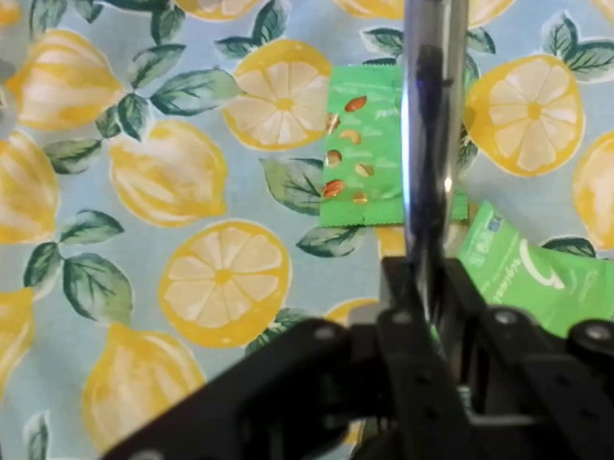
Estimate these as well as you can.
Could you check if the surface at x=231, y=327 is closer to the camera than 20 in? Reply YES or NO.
YES.
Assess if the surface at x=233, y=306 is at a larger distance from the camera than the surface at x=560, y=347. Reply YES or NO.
YES.
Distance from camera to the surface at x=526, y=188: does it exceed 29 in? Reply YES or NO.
NO.
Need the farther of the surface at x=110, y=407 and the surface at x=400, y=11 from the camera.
That would be the surface at x=400, y=11.
